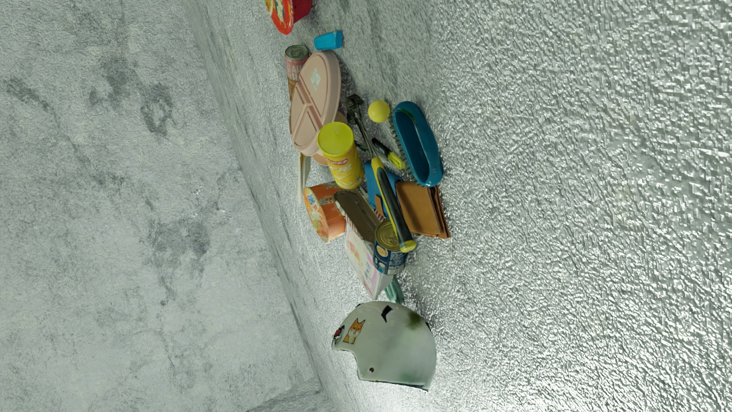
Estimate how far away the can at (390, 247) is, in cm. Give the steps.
Opposite edges: (376, 227), (400, 271)
Real size parallel to the image plane ≈ 10.5 cm
Size in pixels = √((400 - 376)² + (271 - 227)²) = 50 px
Focal length ≈ 520 px
Depth = focal length · real size / size in pixels = 520 · 10.5 / 50 = 109.2 cm
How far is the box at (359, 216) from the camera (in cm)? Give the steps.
Opposite edges: (334, 193), (374, 241)
Real size parallel to the image plane ≈ 14.2 cm
Size in pixels = √((374 - 334)² + (241 - 193)²) = 62 px
Depth = focal length · real size / size in pixels = 520 · 14.2 / 62 = 119.1 cm
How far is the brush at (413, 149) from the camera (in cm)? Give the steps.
Opposite edges: (399, 102), (436, 185)
Real size parallel to the image plane ≈ 14.3 cm
Size in pixels = √((436 - 399)² + (185 - 102)²) = 91 px
Depth = focal length · real size / size in pixels = 520 · 14.3 / 91 = 81.7 cm
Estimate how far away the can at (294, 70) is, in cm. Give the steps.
Opposite edges: (310, 52), (289, 99)
Real size parallel to the image plane ≈ 12.3 cm
Size in pixels = √((310 - 289)² + (99 - 52)²) = 51 px
Depth = focal length · real size / size in pixels = 520 · 12.3 / 51 = 125.4 cm
